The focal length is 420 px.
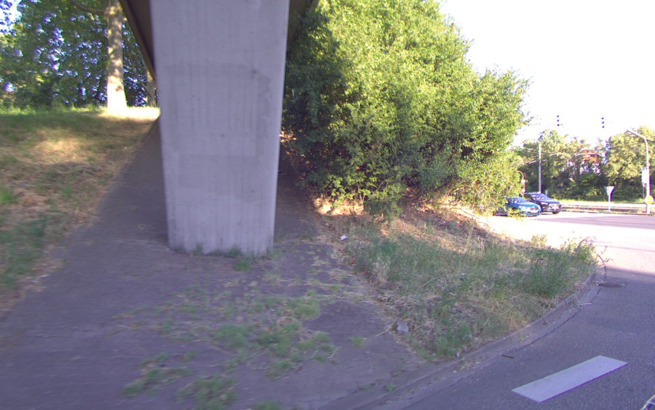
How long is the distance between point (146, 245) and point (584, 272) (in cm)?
730

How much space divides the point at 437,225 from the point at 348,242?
3850mm

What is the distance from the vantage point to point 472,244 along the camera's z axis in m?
8.83

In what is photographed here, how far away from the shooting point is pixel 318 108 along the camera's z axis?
7703mm

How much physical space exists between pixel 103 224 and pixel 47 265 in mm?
1331

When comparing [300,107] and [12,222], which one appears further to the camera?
[300,107]

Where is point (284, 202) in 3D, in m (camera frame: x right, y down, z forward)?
(-0.91, -0.05, 8.83)

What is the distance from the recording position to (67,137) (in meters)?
9.04

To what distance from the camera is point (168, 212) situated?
5.36m

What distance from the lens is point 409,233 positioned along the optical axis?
842 centimetres

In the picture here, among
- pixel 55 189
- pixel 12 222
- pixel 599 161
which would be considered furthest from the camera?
pixel 599 161

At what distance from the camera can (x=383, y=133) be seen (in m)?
7.88

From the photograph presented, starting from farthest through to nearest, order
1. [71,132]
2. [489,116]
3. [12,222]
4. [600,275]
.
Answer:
[489,116] > [71,132] > [600,275] > [12,222]

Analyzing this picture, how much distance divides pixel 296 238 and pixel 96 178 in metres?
3.69

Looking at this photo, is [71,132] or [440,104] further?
[71,132]

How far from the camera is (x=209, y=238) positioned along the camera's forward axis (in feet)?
18.8

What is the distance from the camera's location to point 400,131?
8.45 meters

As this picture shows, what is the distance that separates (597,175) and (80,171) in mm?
80462

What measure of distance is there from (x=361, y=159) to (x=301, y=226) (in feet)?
5.61

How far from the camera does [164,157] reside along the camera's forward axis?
4.98 meters

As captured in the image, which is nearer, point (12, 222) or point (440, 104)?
point (12, 222)

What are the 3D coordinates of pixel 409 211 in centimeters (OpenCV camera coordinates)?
(206, 15, 1050)

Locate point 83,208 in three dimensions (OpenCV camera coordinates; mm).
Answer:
(-3667, 47, 6237)
